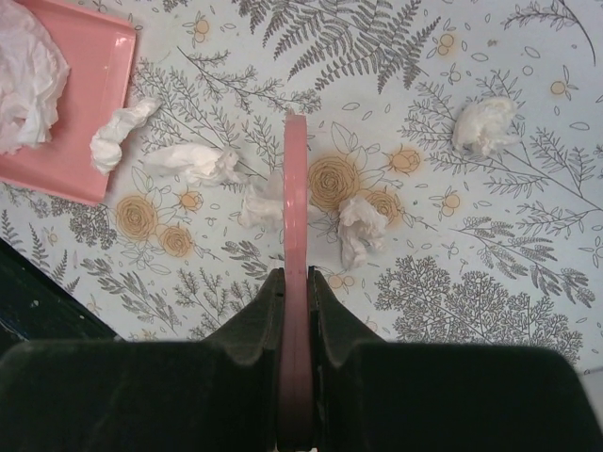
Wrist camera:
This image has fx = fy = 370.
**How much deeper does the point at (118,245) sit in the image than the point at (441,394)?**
0.30 m.

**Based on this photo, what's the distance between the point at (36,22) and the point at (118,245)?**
0.19 m.

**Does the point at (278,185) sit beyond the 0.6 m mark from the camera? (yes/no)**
No.

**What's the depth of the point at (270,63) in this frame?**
0.27 m.

